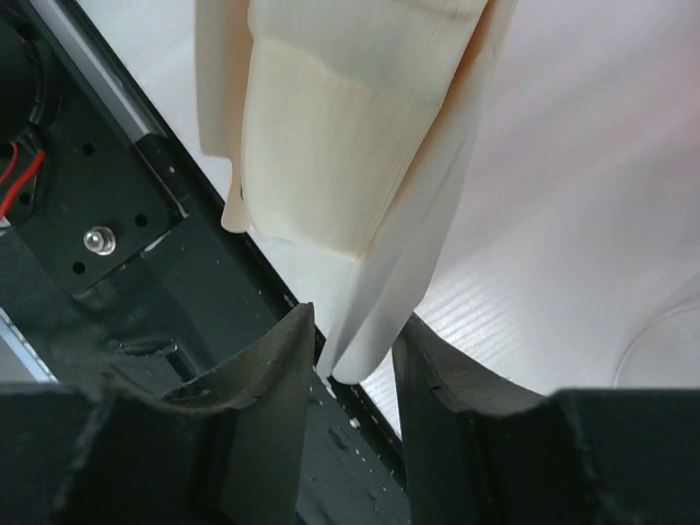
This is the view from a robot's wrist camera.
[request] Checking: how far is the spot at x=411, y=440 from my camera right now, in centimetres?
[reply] 9.4
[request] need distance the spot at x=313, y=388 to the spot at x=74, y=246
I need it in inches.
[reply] 5.4
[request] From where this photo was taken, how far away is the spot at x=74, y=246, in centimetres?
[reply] 20.7
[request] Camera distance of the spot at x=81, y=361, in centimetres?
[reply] 21.9
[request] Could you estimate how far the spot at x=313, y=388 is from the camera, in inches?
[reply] 8.6
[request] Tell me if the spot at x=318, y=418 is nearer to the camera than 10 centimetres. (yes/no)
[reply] No
